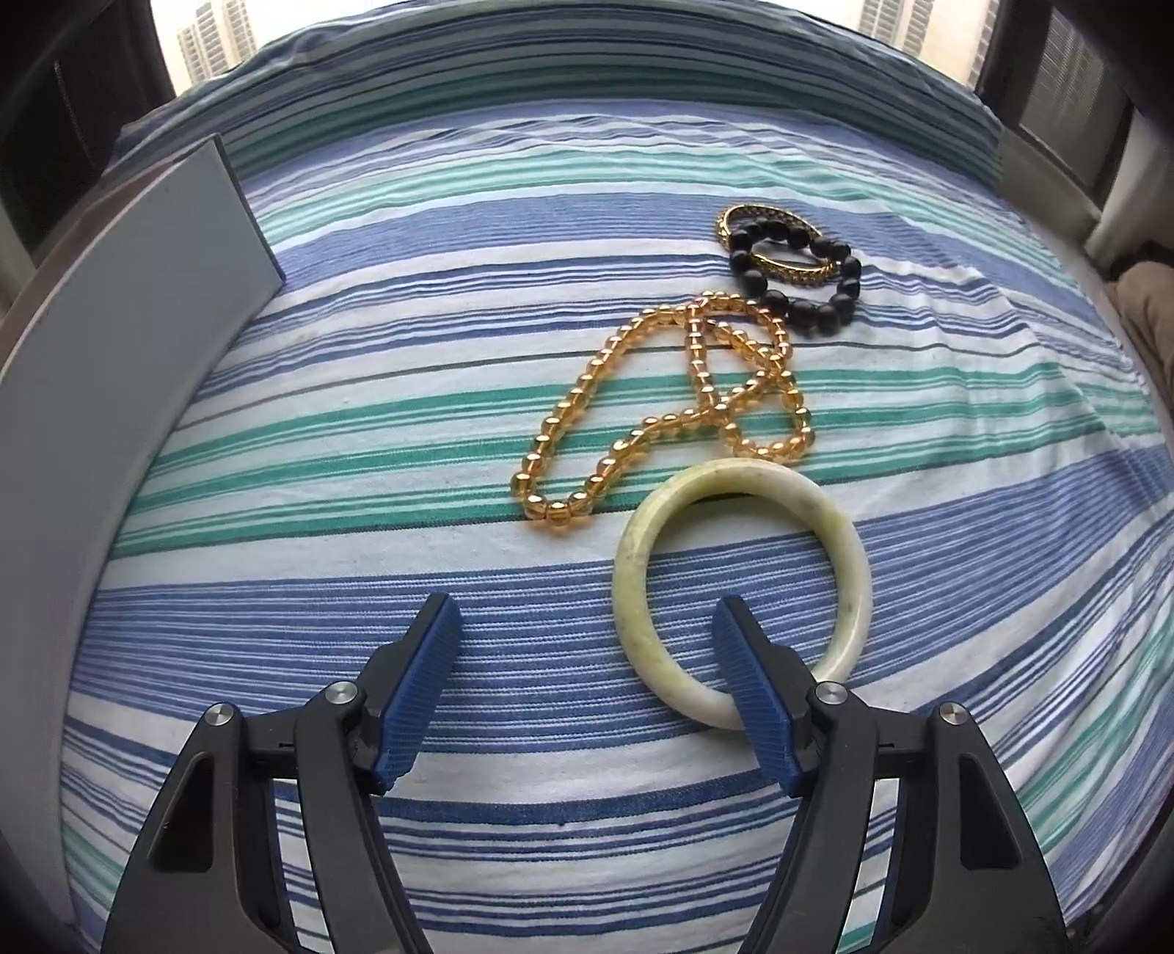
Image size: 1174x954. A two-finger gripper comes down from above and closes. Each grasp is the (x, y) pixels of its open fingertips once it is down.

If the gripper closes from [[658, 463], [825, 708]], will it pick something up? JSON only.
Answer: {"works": true}

